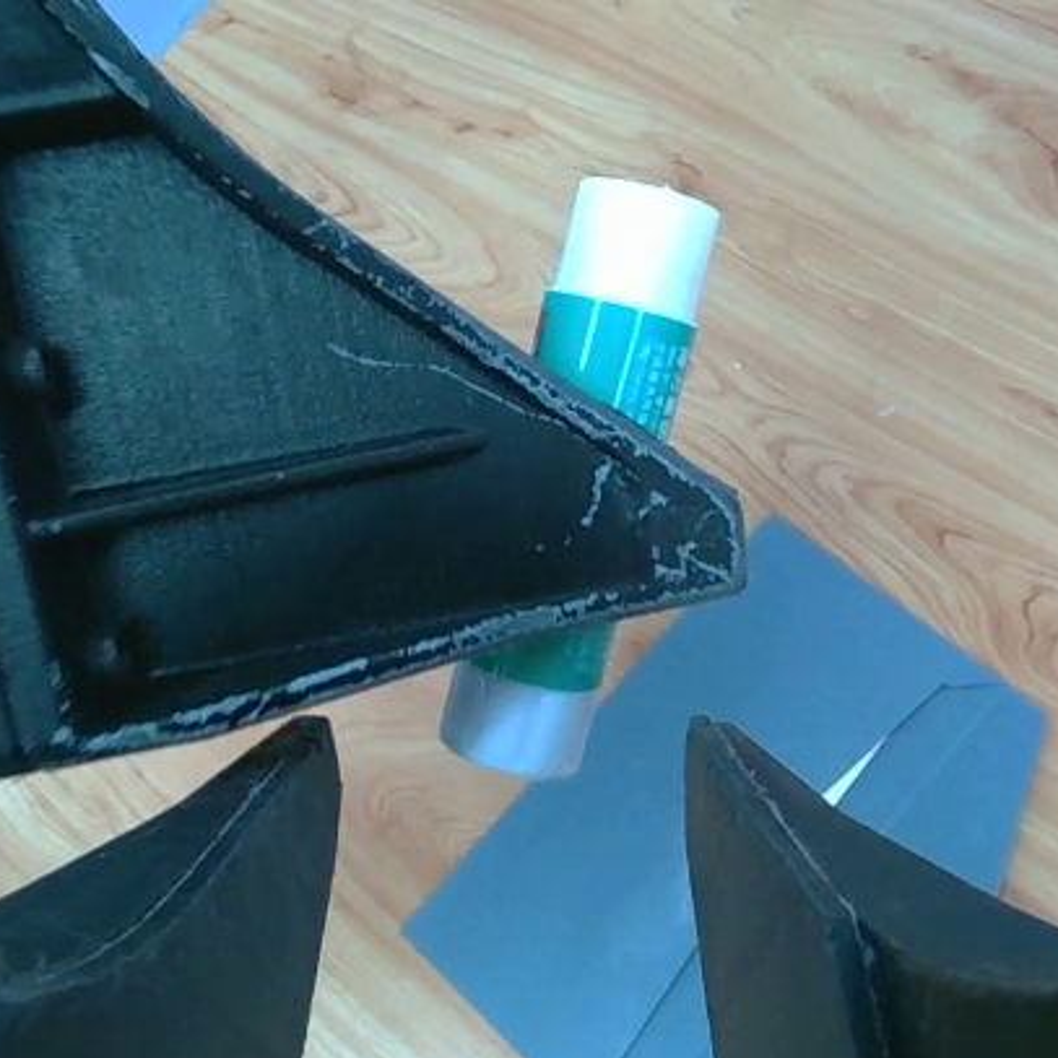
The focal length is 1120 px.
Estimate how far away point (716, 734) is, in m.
0.138
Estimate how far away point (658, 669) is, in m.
0.439
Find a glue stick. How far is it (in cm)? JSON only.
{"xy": [614, 331], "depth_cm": 13.1}
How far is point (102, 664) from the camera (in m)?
0.114
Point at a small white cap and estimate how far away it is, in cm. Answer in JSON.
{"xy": [645, 232], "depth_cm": 12.9}
